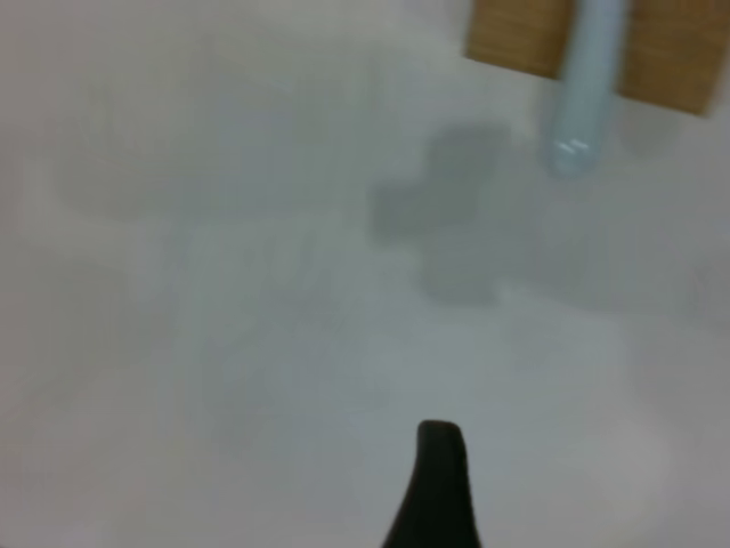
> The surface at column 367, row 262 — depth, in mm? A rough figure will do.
242 mm
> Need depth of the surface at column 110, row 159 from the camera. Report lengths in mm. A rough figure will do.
242 mm
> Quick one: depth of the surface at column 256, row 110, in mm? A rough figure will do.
227 mm
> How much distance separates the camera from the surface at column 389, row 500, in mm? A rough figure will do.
281 mm
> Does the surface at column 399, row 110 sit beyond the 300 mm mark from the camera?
no
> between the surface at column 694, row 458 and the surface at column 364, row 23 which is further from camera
the surface at column 694, row 458
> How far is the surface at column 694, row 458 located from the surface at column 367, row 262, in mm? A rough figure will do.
137 mm
